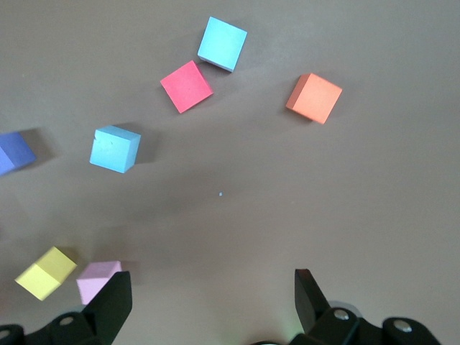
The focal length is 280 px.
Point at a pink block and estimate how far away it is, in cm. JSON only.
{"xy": [185, 85], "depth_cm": 43.9}
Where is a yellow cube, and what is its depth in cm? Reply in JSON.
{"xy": [44, 277], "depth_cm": 53.1}
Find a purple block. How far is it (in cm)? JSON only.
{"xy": [16, 154], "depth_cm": 48.9}
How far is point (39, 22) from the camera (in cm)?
46.3
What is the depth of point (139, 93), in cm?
49.8
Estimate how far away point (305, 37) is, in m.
0.475
